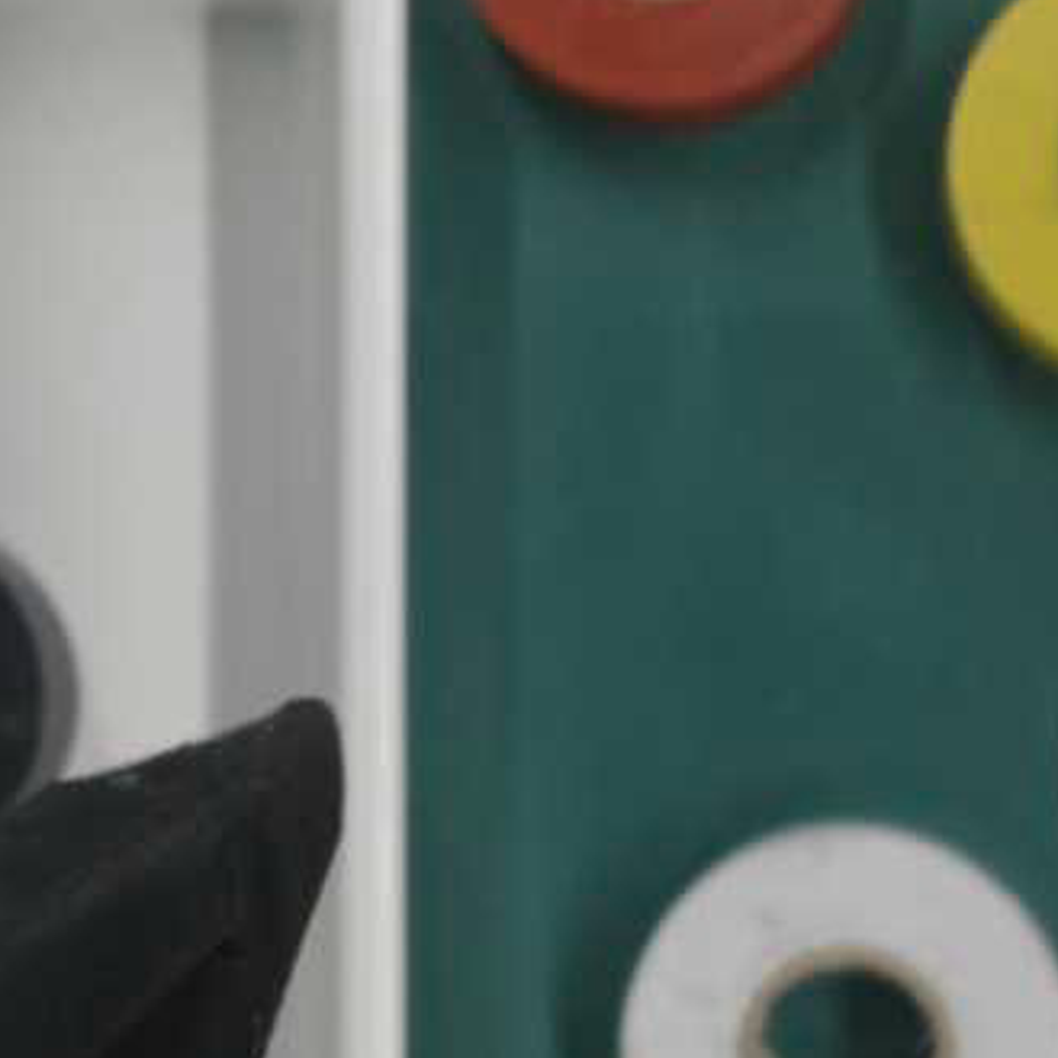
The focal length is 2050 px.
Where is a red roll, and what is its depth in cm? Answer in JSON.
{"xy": [693, 46], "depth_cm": 34.4}
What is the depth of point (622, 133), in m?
0.364
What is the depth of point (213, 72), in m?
0.364
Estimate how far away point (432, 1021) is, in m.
0.365
